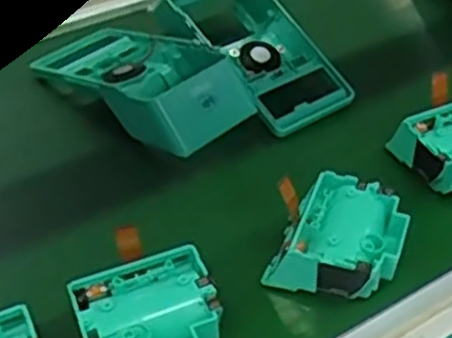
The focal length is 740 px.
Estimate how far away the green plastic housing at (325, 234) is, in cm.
46.3
